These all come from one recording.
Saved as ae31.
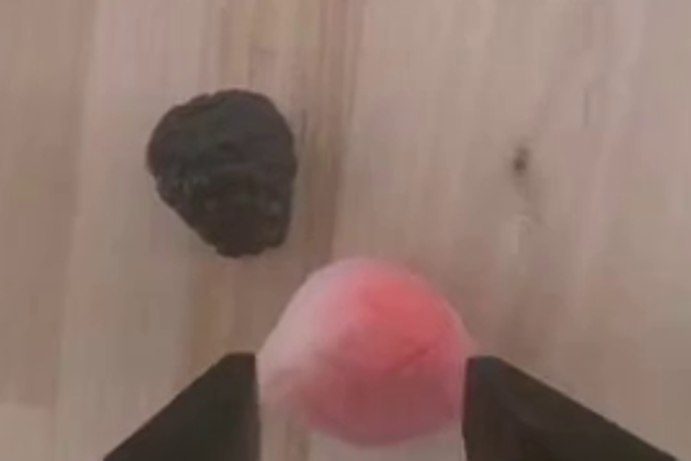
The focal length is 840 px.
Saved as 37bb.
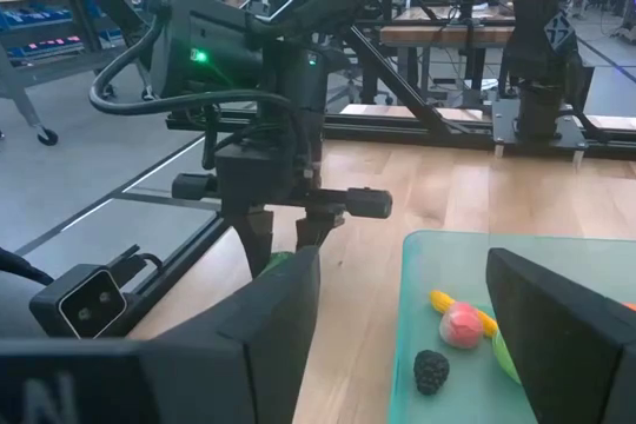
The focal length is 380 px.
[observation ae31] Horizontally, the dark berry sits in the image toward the left.
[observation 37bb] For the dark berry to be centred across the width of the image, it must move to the left.
